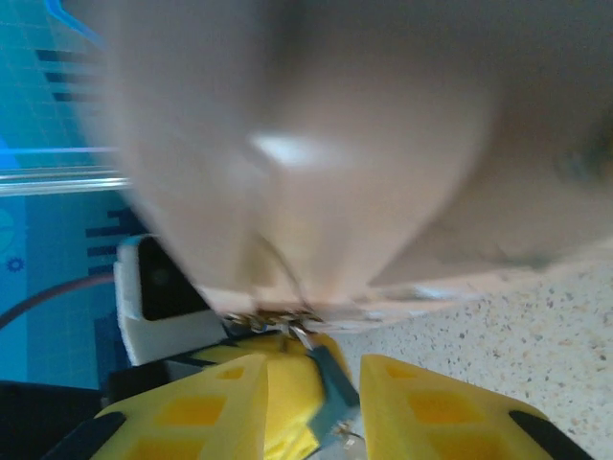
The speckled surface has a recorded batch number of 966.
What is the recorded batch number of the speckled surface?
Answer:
The recorded batch number is 966.
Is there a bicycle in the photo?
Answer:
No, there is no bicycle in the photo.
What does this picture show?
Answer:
A close-up view from a gripper with yellow fingers shows a large, blurry beige object above a speckled surface, with a yellow and black item, a white and black object and a blue backdrop nearby.
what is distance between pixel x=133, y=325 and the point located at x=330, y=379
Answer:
Approximately 4.3 in
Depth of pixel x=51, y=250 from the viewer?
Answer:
Approximately 29.8 in
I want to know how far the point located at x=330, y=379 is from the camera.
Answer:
Approximately 4.7 in
